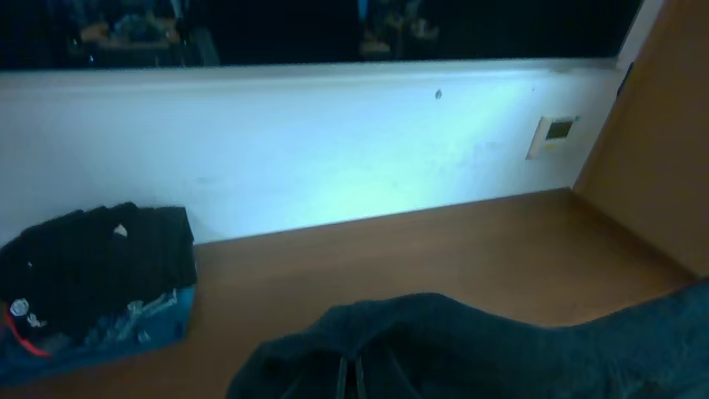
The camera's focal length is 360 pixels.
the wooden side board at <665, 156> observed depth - 94cm
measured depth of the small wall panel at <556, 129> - 101cm
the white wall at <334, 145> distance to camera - 81cm
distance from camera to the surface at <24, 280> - 54cm
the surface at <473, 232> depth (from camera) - 95cm
